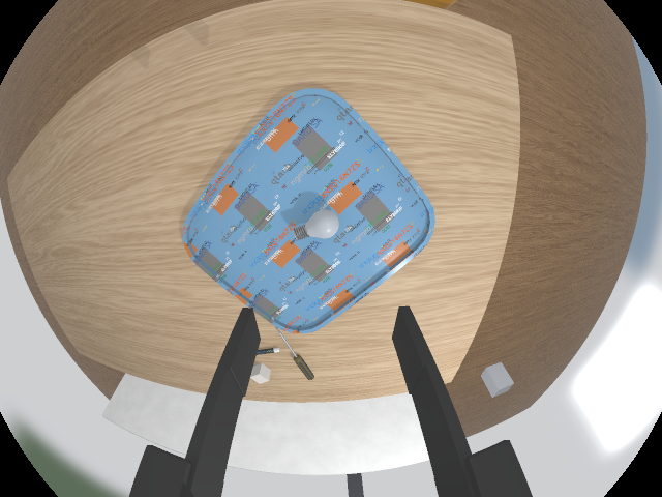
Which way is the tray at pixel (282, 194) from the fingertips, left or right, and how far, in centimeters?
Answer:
5.1 cm left
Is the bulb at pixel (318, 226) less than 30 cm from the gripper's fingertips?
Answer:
yes
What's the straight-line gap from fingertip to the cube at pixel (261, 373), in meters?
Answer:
0.381 m
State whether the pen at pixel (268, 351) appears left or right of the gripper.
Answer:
left
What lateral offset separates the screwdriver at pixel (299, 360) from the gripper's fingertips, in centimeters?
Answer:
5.1 cm left
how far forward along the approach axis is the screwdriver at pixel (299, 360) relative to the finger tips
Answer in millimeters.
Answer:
192 mm
